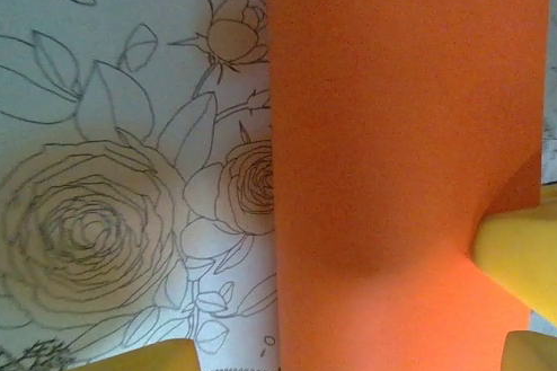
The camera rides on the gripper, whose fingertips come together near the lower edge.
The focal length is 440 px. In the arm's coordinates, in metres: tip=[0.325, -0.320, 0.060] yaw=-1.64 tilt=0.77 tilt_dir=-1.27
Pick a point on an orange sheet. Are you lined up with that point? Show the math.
Orange sheet: pixel (409, 28)
Spot straight below the gripper: (252, 299)
Offset right in the picture ≈ 0.027 m
Offset up in the picture ≈ 0.070 m
Picture right, in the arm's axes = (cos(yaw), sin(yaw)) = (cos(-1.64), sin(-1.64)) = (-0.069, -0.998)
Picture up, in the arm's axes = (-sin(yaw), cos(yaw)) = (0.998, -0.069)
Move = offset right × picture right + offset up × picture up = 0.027 × (-0.069, -0.998) + 0.070 × (0.998, -0.069) = (0.068, -0.032) m
Goal = tip + move = (0.325, -0.320) + (0.068, -0.032) = (0.393, -0.352) m
Distance to move = √(0.068² + (-0.032)²) = 0.075 m
Lined up (within 0.02 m)? 0.075 ≥ 0.02, so no
